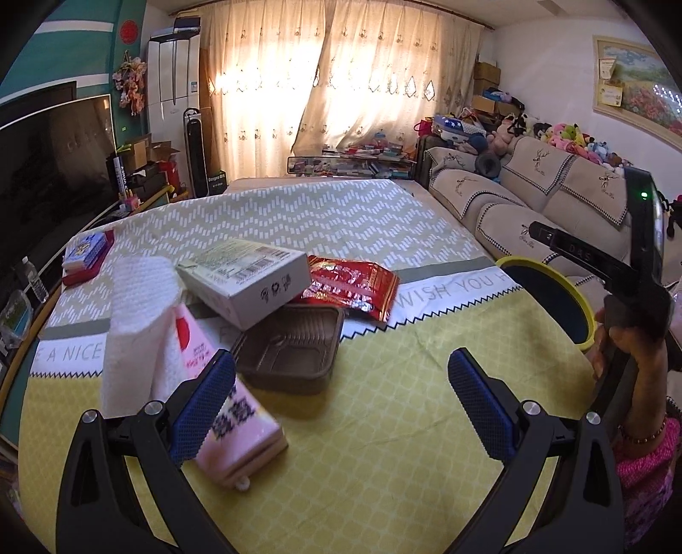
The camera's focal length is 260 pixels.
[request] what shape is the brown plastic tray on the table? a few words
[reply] rectangular with rounded corners
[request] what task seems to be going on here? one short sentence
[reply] someone seems to be using hand-held grippers to tidy or sort the items on the table.
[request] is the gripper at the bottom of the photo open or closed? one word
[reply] open
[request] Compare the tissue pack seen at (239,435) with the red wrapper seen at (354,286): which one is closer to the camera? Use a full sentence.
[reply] Of the tissue pack seen at (239,435) and the red wrapper seen at (354,286), the lower depth value goes to the tissue pack.
